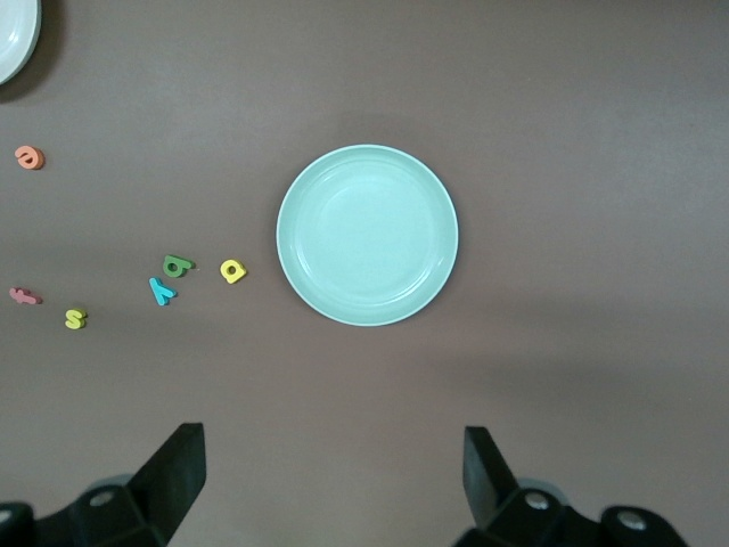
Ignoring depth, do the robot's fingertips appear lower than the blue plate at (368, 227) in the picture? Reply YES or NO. YES
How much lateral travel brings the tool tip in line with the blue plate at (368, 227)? 1.5 cm right
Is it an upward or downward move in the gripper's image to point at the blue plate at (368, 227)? up
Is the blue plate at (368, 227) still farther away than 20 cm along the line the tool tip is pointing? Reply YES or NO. YES
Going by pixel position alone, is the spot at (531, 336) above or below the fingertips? above
